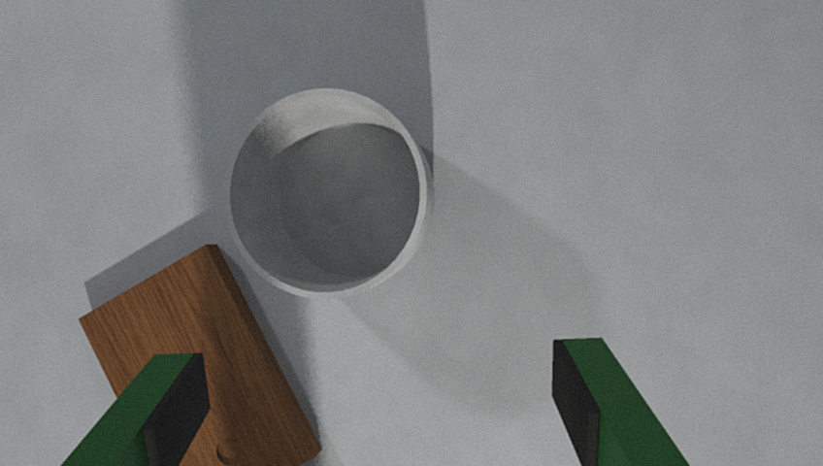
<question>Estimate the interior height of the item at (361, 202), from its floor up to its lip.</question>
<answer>75 mm.</answer>
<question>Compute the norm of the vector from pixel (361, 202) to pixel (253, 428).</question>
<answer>192 mm.</answer>
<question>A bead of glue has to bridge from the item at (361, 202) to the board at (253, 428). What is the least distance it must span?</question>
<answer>51 mm.</answer>
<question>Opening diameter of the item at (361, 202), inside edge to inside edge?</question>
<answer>128 mm.</answer>
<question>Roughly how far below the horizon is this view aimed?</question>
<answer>81 degrees.</answer>
